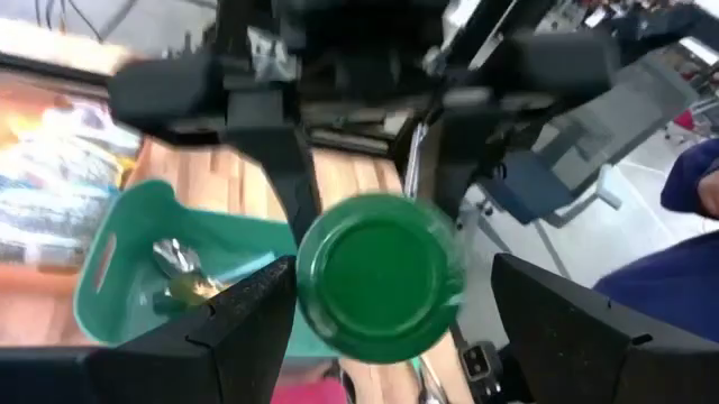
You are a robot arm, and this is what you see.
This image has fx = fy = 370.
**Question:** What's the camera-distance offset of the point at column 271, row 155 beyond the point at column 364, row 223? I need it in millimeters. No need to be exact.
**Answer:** 46mm

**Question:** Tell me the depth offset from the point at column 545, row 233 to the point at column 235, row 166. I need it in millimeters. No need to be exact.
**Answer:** -1719mm

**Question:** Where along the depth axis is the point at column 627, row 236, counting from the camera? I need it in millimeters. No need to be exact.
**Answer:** 2713mm

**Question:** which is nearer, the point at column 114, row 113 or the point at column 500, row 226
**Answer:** The point at column 114, row 113

